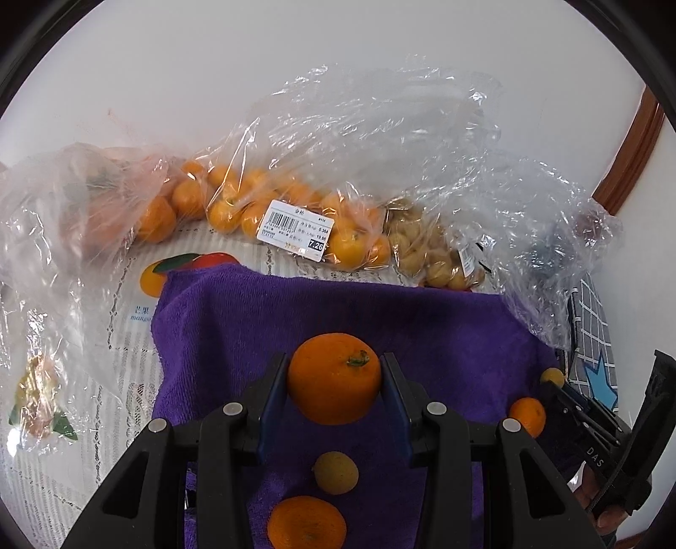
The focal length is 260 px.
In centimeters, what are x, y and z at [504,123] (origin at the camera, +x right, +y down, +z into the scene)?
(23.6, -23.4, 24.3)

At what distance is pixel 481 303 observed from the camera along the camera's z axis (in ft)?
0.690

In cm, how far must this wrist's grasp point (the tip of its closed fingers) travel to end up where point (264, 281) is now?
6.3

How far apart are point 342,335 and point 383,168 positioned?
0.612ft

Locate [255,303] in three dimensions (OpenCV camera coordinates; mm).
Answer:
(-47, 6, 151)

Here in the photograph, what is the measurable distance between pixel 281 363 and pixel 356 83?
0.217 metres

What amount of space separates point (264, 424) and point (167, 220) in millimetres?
192

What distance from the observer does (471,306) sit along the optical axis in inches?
8.20

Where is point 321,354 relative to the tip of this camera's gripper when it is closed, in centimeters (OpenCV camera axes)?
(-0.5, -1.0, -2.7)

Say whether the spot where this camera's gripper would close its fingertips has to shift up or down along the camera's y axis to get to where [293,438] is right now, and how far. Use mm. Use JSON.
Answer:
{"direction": "down", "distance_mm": 50}

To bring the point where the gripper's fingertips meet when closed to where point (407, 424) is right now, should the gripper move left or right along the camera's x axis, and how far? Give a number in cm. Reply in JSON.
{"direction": "right", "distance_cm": 2.3}

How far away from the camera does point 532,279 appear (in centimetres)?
23.3

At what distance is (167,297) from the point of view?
0.511 feet

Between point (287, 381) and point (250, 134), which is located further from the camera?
point (250, 134)

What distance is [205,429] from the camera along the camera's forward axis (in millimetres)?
63

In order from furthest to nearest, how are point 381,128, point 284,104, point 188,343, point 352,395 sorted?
point 381,128
point 284,104
point 188,343
point 352,395

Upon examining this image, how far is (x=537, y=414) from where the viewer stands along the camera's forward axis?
6.05 inches

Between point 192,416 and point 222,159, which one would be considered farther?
point 222,159

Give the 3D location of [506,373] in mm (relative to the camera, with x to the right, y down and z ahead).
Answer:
(171, 80, 208)

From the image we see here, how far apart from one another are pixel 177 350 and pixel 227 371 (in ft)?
0.109

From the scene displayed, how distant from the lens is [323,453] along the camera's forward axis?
0.132 meters

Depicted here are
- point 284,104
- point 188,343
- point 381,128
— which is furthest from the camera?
point 381,128

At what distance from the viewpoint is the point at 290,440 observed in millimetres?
132

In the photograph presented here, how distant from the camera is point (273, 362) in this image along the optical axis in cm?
10.5

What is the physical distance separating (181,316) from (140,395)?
0.063 m

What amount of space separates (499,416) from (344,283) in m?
0.178
